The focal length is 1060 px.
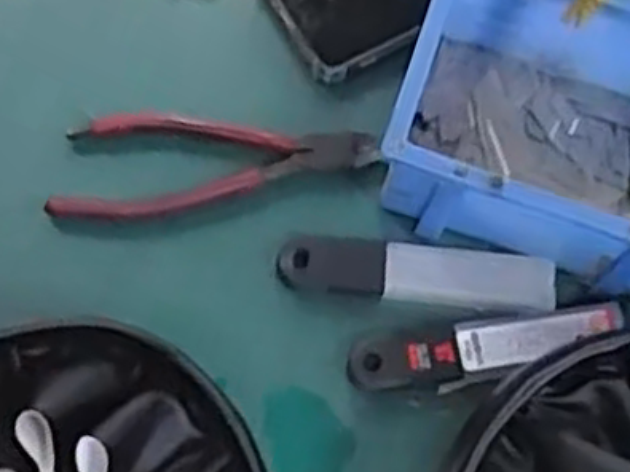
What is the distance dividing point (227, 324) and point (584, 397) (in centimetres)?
16.2

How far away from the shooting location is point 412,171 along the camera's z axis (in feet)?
1.506

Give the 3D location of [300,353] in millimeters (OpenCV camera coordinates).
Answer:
(-7, 54, 488)

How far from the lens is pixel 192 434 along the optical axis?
1.366 feet

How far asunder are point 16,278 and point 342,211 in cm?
15.7

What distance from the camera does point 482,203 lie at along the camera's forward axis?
18.25 inches

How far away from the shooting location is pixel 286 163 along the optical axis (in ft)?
1.673

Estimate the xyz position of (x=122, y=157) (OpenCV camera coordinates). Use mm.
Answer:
(-93, -38, 510)

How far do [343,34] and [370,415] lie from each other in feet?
0.630

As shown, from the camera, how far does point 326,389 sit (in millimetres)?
485

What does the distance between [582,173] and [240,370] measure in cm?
19.4

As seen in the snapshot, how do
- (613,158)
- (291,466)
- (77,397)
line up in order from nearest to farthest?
(77,397) → (291,466) → (613,158)

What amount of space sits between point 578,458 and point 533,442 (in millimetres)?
23

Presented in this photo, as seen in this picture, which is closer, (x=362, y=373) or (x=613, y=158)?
(x=362, y=373)

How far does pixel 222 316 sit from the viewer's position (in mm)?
493

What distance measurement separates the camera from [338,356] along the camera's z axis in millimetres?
488

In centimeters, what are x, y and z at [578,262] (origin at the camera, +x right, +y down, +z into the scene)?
(12.1, 1.2, 49.2)

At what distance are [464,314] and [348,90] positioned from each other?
0.420ft

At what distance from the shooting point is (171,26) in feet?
1.787

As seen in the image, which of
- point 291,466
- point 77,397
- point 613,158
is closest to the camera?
point 77,397

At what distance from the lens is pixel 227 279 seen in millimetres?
495

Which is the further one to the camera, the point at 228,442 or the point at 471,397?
the point at 471,397

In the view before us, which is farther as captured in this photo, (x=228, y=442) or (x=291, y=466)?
(x=291, y=466)
